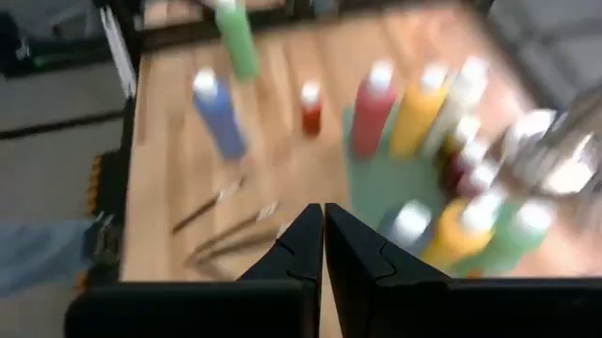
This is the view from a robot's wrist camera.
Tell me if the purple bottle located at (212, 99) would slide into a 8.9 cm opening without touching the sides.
yes

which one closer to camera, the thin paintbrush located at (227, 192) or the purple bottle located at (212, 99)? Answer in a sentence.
Of the thin paintbrush located at (227, 192) and the purple bottle located at (212, 99), the camera is closer to the purple bottle.

